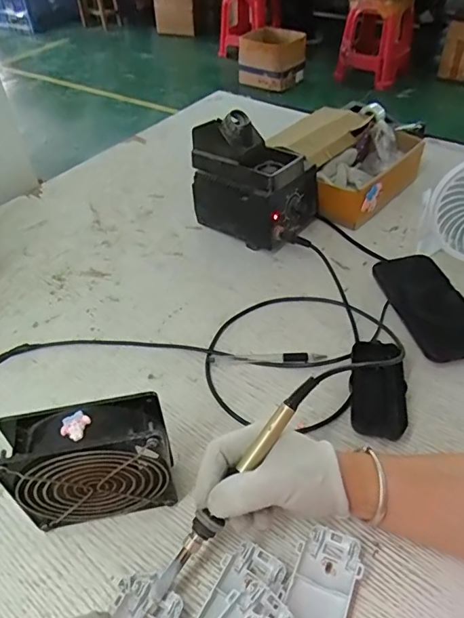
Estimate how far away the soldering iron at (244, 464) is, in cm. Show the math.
Opposite edges: (313, 377), (152, 600)
True size across the line of sight: about 21.0 cm
Size in the image = sqrt((313 - 152)^2 + (600 - 377)^2) = 275 px
Focal length: about 480 px
Distance = focal length * true size / size in the image = 480 * 21.0 / 275 = 36.7 cm
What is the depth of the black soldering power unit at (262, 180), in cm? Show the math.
Opposite edges: (247, 116), (248, 247)
True size across the line of sight: about 18.3 cm
Size in the image = sqrt((248 - 247)^2 + (247 - 116)^2) = 131 px
Distance = focal length * true size / size in the image = 480 * 18.3 / 131 = 67.1 cm
